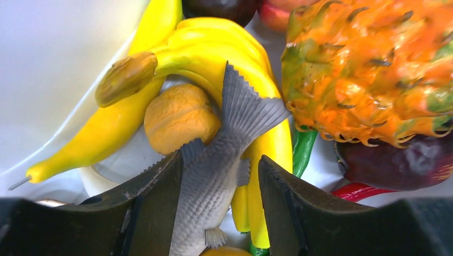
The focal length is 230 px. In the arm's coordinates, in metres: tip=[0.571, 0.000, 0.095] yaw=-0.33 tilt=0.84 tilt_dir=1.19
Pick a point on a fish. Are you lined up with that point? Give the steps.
Fish: pixel (216, 170)
Where the gripper would land if it went straight down: (219, 158)
Offset right in the picture: about -0.002 m
Offset up in the picture: about -0.008 m
Picture right, in the arm's axes = (cos(yaw), sin(yaw)) = (cos(-0.33), sin(-0.33)) = (0.946, -0.324)
Picture up, in the arm's axes = (-sin(yaw), cos(yaw)) = (0.324, 0.946)
Move = offset right * picture right + offset up * picture up = -0.002 * (0.946, -0.324) + (-0.008) * (0.324, 0.946) = (-0.004, -0.007) m
Goal = tip + move = (0.571, 0.000) + (-0.004, -0.007) = (0.567, -0.007) m
Length of the move = sqrt((-0.004)^2 + (-0.007)^2) = 0.008 m
Lined up (within 0.02 m)? 0.008 < 0.02, so yes
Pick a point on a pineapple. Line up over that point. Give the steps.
Pineapple: pixel (367, 56)
Where the gripper would land if it went straight down: (219, 158)
Offset right in the picture: about 0.070 m
Offset up in the picture: about 0.057 m
Picture right, in the arm's axes = (cos(yaw), sin(yaw)) = (cos(-0.33), sin(-0.33)) = (0.946, -0.324)
Picture up, in the arm's axes = (-sin(yaw), cos(yaw)) = (0.324, 0.946)
Move = offset right * picture right + offset up * picture up = 0.070 * (0.946, -0.324) + 0.057 * (0.324, 0.946) = (0.085, 0.031) m
Goal = tip + move = (0.571, 0.000) + (0.085, 0.031) = (0.656, 0.031) m
Length of the move = sqrt(0.085^2 + 0.031^2) = 0.090 m
Already lined up (within 0.02 m)? 0.090 >= 0.02, so no
